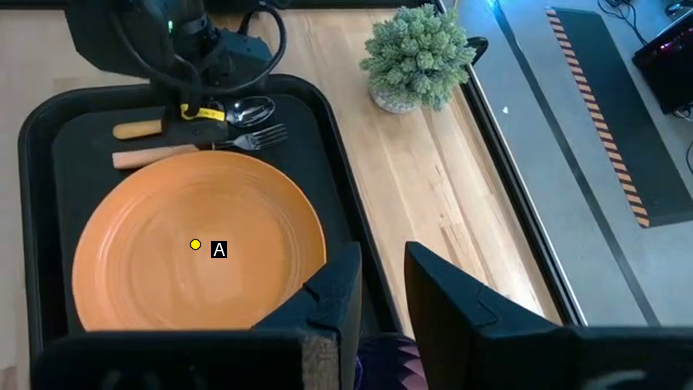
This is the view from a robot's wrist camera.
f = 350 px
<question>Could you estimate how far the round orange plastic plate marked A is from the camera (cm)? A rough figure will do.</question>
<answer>40 cm</answer>
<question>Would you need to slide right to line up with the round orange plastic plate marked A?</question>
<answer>No</answer>
